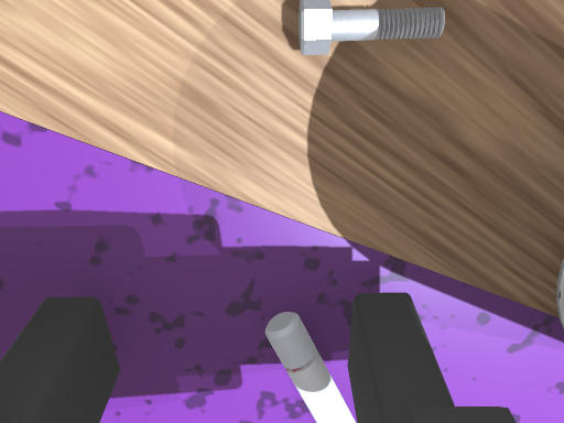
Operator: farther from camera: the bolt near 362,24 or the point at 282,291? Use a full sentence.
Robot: Looking at the bolt near 362,24 and the point at 282,291, the one further back is the point at 282,291.
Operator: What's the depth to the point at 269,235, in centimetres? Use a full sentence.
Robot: The range from the camera to the point at 269,235 is 8.8 centimetres.
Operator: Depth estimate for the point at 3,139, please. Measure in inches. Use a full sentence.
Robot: The distance between the lens and the point at 3,139 is 3.2 inches.
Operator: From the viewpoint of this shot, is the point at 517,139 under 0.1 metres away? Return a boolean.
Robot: True
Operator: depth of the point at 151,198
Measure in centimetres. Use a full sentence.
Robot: From where the picture was taken, the point at 151,198 is about 8.5 centimetres away.
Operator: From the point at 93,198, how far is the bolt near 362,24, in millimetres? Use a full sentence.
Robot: From the point at 93,198 to the bolt near 362,24 it is 60 millimetres.
